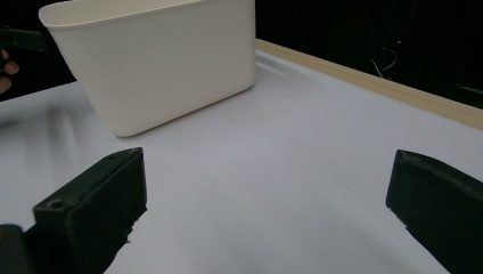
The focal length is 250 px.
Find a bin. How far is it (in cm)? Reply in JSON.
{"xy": [154, 57], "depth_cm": 28.8}
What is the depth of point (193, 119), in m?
0.36
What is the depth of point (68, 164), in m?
0.30
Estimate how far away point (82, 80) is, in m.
0.27
